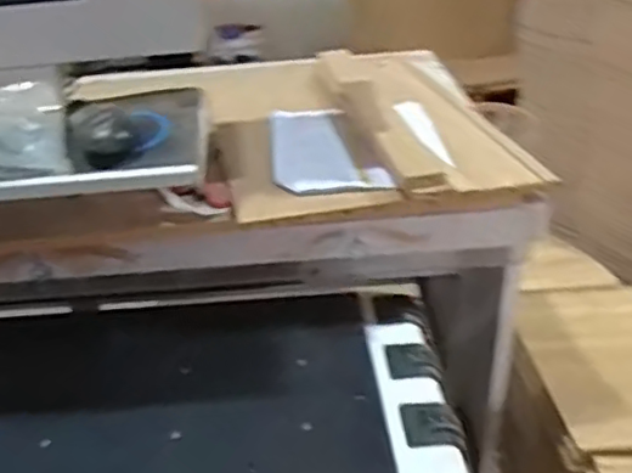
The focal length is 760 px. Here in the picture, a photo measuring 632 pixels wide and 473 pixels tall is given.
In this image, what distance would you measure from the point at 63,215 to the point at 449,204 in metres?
0.43

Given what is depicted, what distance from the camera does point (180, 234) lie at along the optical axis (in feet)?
2.86

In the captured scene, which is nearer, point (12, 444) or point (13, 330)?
point (12, 444)

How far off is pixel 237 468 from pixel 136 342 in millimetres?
336

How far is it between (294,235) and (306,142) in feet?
0.58

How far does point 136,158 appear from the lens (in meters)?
0.75

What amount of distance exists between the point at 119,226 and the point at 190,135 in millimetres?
163

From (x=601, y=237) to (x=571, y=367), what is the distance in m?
1.06

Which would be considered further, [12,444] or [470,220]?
[470,220]

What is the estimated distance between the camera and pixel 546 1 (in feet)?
6.96

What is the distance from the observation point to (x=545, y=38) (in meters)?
2.23

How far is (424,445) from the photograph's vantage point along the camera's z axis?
0.72m

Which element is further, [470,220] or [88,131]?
[470,220]

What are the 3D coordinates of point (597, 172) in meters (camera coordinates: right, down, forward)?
(0.716, -0.163, 2.022)

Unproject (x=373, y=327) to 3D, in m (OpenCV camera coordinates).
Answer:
(0.065, 0.107, 0.890)

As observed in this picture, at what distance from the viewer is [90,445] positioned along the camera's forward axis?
712 mm

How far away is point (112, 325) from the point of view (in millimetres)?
956

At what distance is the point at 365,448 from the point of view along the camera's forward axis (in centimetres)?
71.6

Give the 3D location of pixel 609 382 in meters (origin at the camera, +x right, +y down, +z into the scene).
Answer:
(0.396, 0.200, 1.065)

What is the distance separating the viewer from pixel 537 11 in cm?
216.7

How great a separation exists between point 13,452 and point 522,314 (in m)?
0.79
